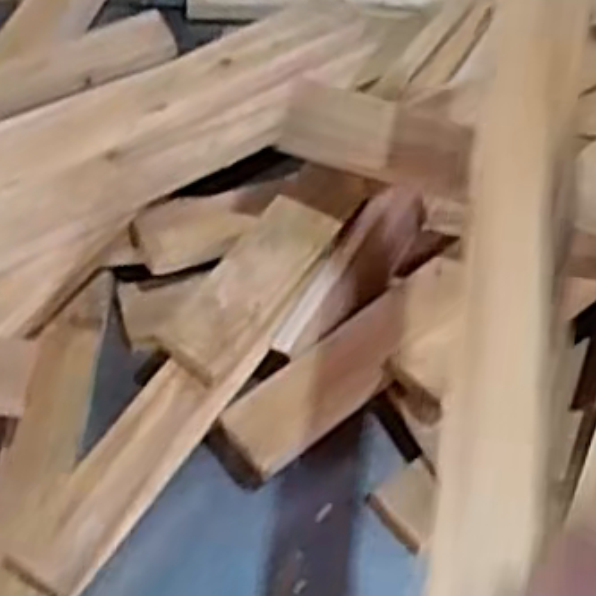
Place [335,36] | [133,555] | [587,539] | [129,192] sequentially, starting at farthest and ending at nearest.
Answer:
[335,36]
[129,192]
[133,555]
[587,539]

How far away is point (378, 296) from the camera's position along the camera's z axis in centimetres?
78.1

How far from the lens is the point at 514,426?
1.470 ft

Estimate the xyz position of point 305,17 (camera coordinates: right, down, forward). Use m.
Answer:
(0.006, -0.246, 0.938)

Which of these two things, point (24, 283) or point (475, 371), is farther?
point (24, 283)

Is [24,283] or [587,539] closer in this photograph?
[587,539]

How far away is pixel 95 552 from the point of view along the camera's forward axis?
66.2 centimetres

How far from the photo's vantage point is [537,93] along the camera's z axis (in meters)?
0.54

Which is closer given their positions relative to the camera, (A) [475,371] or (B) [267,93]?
(A) [475,371]

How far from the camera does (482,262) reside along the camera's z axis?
49.0 cm

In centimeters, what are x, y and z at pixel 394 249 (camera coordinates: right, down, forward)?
(7.3, -3.6, 80.8)

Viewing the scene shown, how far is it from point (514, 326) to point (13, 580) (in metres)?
0.37

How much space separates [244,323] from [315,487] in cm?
12.3

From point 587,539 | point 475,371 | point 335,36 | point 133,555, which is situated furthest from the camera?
point 335,36

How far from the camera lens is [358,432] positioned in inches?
29.91

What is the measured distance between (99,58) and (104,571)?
45.2 centimetres

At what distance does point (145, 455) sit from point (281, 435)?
3.51 inches

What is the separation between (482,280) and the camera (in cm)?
48.4

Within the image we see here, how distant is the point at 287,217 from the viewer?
76.7cm

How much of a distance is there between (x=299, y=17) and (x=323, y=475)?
420 mm

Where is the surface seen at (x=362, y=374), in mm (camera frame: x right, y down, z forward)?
(44, 53, 735)

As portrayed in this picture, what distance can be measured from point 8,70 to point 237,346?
1.239 feet

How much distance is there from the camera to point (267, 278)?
74.9cm
